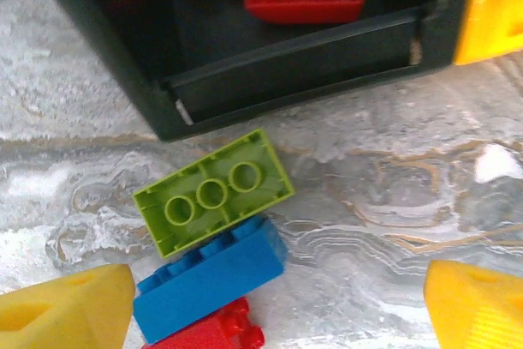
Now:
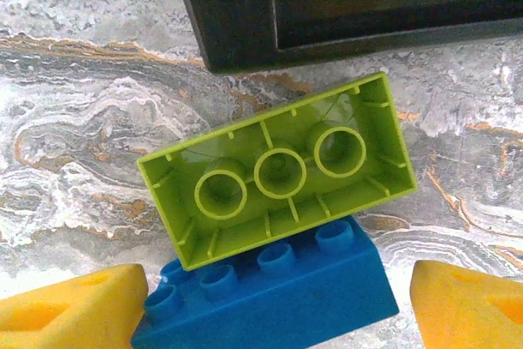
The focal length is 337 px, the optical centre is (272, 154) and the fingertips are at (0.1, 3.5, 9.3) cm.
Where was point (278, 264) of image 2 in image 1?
[209, 247]
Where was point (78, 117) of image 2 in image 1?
[106, 179]
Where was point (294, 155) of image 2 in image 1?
[218, 182]
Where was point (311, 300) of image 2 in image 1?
[227, 266]
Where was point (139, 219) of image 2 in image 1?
[144, 239]
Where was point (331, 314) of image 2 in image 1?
[240, 274]
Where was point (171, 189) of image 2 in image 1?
[156, 213]
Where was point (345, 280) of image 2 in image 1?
[245, 252]
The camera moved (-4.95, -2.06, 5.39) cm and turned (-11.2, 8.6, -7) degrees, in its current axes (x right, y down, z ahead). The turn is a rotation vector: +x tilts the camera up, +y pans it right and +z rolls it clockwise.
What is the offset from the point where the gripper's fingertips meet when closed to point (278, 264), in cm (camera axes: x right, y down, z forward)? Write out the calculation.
Same point in image 1: (209, 247)
Lens distortion: small
With the camera's turn undone = (209, 247) rotated by (11.2, -8.6, 7) degrees = (151, 170)
Parallax in x = 151 - 278 = -127 px
Pixels from centre = 151 - 272 = -121 px
Depth = (focal length * move right - pixels from centre * move ahead) / parallax = (337 * (-4.95) - (-121) * 5.39) / (-127) = (-1668.15 - (-652.19)) / (-127) = -1015.96 / (-127) = 8.0 cm
Right of the camera = (x - centre x) * depth / focal length = (278 - 272) * 8.0 / 337 = 0.1 cm
Down from the camera = (y - centre y) * depth / focal length = (264 - 154) * 8.0 / 337 = 2.6 cm
From the fingertips = (right, down, depth) - fingertips = (0.1, 2.6, 8.0) - (0.1, 3.5, 9.3) = (0.0, -0.9, -1.3) cm
Between the fingers? maybe
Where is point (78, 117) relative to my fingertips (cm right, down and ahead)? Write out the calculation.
Same point in image 1: (106, 179)
Lens distortion: small
With the camera's turn undone = (106, 179) rotated by (11.2, -8.6, 7) degrees = (37, 86)
Parallax in x = 37 - 78 = -41 px
Pixels from centre = 37 - 272 = -235 px
Depth = (focal length * move right - pixels from centre * move ahead) / parallax = (337 * (-4.95) - (-235) * 5.39) / (-41) = (-1668.15 - (-1266.65)) / (-41) = -401.5 / (-41) = 9.8 cm
Right of the camera = (x - centre x) * depth / focal length = (78 - 272) * 9.8 / 337 = -5.6 cm
Down from the camera = (y - centre y) * depth / focal length = (117 - 154) * 9.8 / 337 = -1.1 cm
From the fingertips = (right, down, depth) - fingertips = (-5.6, -1.1, 9.8) - (0.1, 3.5, 9.3) = (-5.7, -4.6, 0.5) cm
Between the fingers? no
